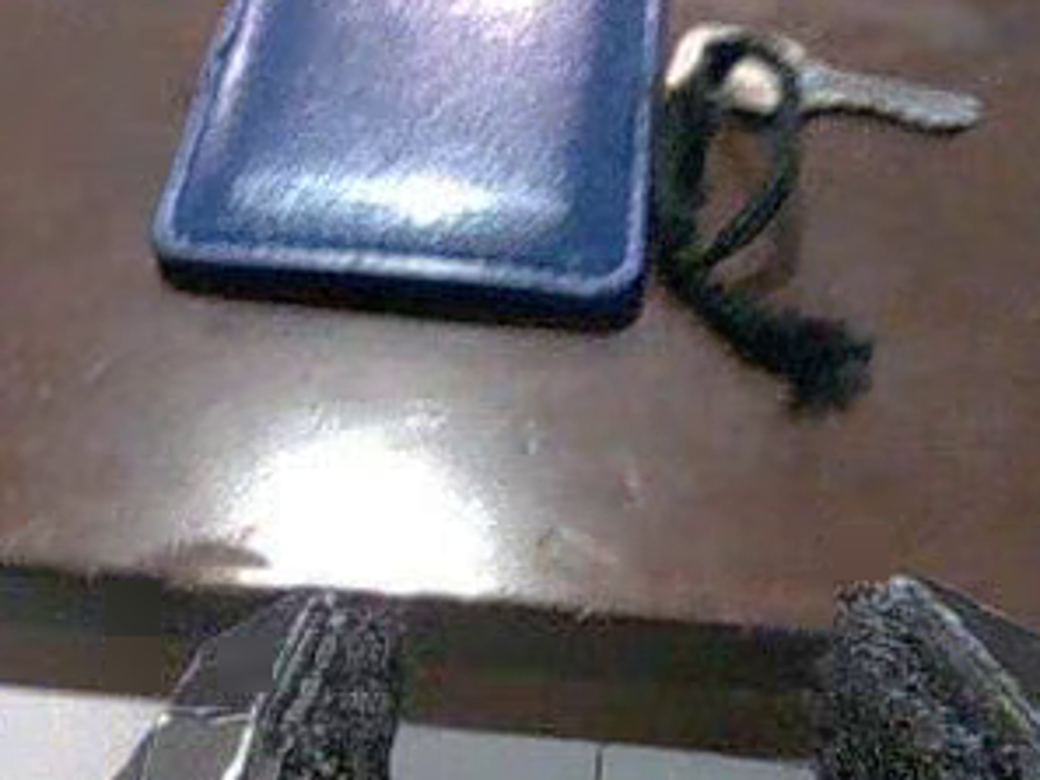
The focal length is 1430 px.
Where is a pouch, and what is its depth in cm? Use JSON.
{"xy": [425, 68], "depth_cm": 21.8}
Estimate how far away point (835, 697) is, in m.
0.103
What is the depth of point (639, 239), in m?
0.201
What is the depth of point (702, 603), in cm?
17.6
